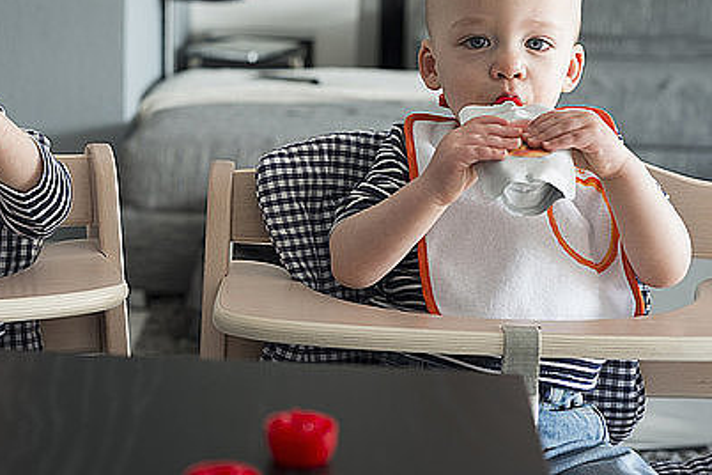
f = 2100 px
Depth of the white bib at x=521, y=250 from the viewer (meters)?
1.904m

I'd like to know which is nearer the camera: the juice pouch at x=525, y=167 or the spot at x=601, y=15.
The juice pouch at x=525, y=167

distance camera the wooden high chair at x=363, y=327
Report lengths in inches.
66.4in

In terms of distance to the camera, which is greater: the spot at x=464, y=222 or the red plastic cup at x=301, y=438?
The spot at x=464, y=222

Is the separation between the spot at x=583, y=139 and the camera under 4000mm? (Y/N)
Y

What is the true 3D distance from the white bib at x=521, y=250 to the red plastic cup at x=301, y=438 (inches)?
26.7in

